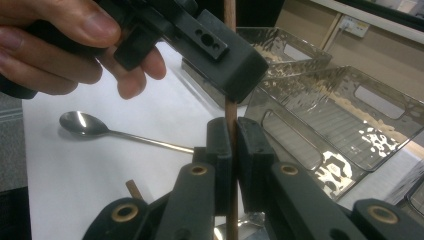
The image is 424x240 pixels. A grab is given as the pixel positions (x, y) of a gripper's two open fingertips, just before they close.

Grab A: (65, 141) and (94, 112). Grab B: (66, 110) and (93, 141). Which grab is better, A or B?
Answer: A

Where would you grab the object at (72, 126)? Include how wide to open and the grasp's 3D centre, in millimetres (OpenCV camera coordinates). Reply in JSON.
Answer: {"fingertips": [[68, 144], [91, 109]], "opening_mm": 62, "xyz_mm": [-154, 7, 255]}

